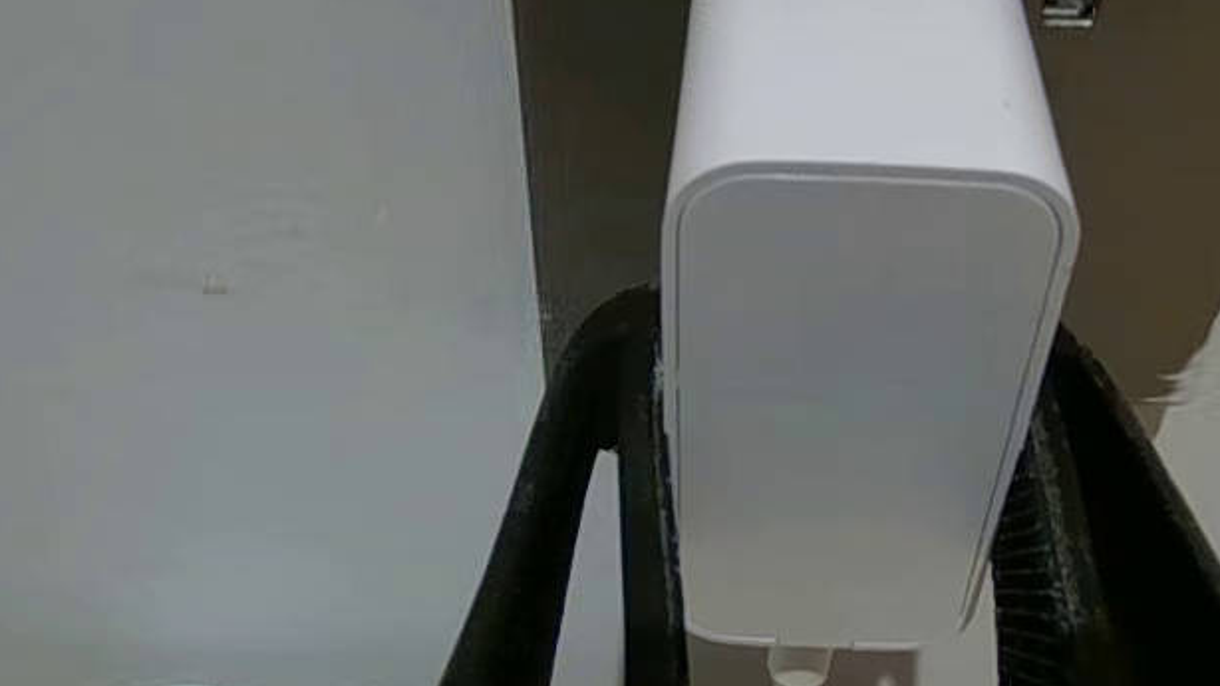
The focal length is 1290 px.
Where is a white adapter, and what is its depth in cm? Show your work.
Pixel: (875, 231)
Opposite edges: (662, 263), (1069, 263)
Span in pixels = 1069 - 662 = 407 px
Actual span ≈ 2.9 cm
Depth = focal length × actual span / span in pixels = 1290 × 2.9 / 407 = 9.2 cm
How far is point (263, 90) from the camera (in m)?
0.16
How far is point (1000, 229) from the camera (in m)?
0.09
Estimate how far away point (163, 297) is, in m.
0.17
